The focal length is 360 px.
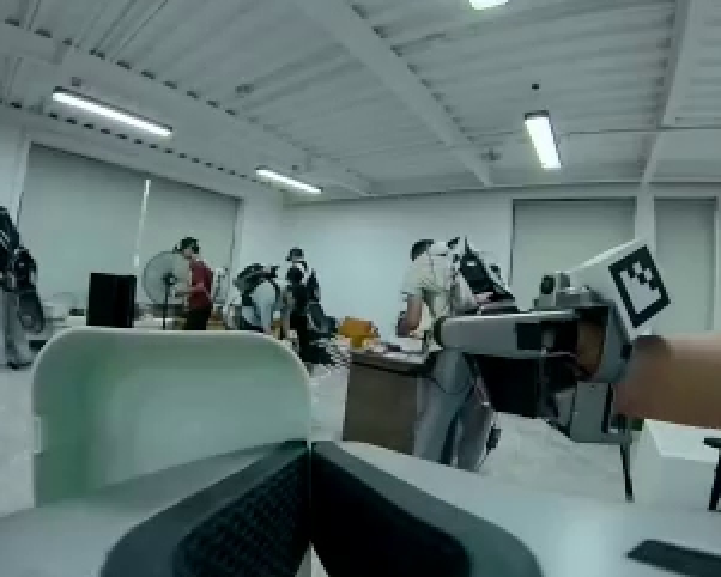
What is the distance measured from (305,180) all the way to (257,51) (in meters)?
2.458

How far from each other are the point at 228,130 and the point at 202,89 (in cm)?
75.1

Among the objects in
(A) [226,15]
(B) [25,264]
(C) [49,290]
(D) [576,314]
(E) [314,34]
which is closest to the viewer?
(D) [576,314]

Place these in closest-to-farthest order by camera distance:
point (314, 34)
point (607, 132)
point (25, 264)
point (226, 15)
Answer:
point (226, 15)
point (314, 34)
point (25, 264)
point (607, 132)

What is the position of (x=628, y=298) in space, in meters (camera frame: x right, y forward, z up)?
(0.199, 0.246, -0.009)

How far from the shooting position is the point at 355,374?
2433mm

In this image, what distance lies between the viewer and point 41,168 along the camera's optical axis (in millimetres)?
3303

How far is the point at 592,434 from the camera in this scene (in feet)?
0.861

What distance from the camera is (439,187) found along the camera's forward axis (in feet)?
16.465

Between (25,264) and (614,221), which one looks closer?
(25,264)

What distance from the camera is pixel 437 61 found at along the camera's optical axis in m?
2.383

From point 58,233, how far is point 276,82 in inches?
134.59

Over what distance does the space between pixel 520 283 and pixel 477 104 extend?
2.607 metres

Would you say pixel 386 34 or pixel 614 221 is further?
pixel 614 221

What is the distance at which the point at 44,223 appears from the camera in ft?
11.284

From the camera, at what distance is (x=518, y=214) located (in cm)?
478.1

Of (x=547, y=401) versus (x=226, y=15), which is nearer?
(x=547, y=401)

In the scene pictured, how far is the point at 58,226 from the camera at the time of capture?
11.798 feet

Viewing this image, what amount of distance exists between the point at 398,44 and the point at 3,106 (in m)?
4.406

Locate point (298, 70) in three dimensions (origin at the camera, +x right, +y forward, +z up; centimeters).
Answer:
(-45.5, 258.9, 175.3)

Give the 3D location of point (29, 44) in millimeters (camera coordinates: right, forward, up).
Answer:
(-2429, 1694, 1863)

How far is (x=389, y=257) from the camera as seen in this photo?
17.874 feet

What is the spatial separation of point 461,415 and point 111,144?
16.424 feet
